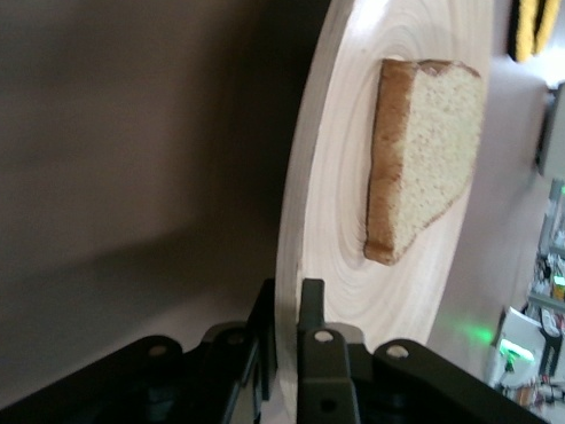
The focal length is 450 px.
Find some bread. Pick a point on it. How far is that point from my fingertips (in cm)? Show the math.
Where the fingertips would meet: at (290, 321), depth ≈ 16.4 cm
Bread: at (424, 155), depth ≈ 25.6 cm
Forward = object depth - fingertip depth = 25.6 - 16.4 = 9.2 cm
Right of the fingertips ≈ 7.1 cm
Down from the fingertips ≈ -6.1 cm
Straight-line distance = √(forward² + right² + down²) = √(9.2² + 7.1² + (-6.1)²) = 13.1 cm
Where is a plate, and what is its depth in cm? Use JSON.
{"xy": [407, 12], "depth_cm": 23.4}
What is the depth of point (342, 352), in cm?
11.1
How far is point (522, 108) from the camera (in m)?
0.771
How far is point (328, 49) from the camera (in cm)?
12.9
